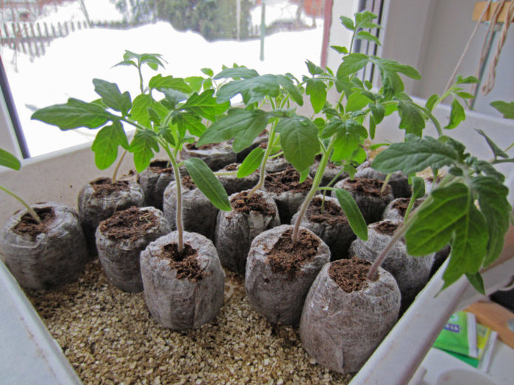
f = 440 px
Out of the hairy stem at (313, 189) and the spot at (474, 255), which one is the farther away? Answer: hairy stem at (313, 189)
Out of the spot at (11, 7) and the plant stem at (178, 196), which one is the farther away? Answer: spot at (11, 7)
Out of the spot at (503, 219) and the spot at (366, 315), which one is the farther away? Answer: spot at (366, 315)
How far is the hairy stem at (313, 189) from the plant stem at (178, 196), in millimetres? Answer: 66
